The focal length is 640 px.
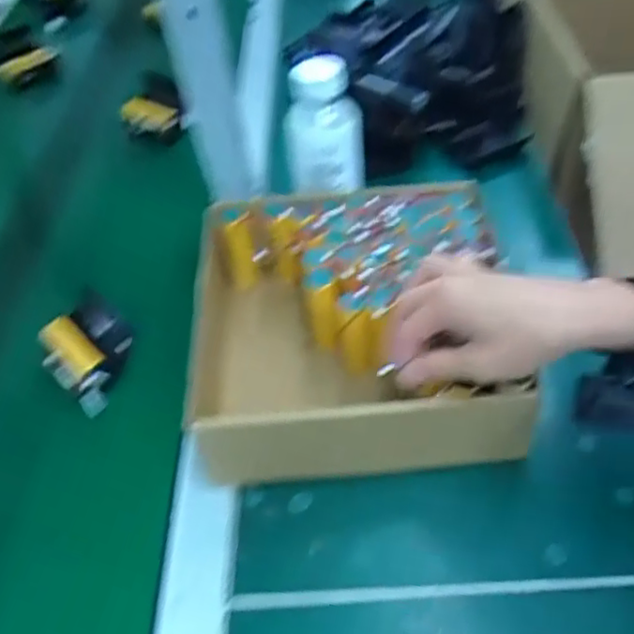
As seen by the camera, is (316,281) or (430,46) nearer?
(316,281)

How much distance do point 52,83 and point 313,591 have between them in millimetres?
851

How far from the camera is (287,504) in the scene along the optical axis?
1.399ft

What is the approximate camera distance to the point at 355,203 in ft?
1.82

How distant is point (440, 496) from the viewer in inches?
16.71

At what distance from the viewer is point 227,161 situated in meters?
0.70

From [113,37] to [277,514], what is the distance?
51.98 inches

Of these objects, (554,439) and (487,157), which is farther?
(487,157)

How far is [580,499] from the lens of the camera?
41.9 centimetres

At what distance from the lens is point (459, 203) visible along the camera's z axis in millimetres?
543

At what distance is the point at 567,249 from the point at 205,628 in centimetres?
46.9

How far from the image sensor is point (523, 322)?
13.51 inches

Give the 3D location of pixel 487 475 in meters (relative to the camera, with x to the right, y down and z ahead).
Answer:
(0.122, 0.114, 0.435)

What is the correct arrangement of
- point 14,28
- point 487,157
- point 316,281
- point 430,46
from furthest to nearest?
1. point 14,28
2. point 430,46
3. point 487,157
4. point 316,281

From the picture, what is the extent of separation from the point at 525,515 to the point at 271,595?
17.8 cm

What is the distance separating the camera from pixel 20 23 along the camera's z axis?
95.0 centimetres

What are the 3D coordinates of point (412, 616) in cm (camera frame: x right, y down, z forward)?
(6.0, 18.7, 37.2)

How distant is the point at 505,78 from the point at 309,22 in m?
0.64

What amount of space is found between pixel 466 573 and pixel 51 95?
894 millimetres

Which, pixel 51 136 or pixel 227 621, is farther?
pixel 51 136

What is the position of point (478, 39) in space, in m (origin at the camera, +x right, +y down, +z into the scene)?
(0.185, -0.304, 0.754)

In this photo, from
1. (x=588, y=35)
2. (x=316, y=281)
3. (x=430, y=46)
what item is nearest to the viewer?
(x=316, y=281)

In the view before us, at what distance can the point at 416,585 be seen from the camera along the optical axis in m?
0.38
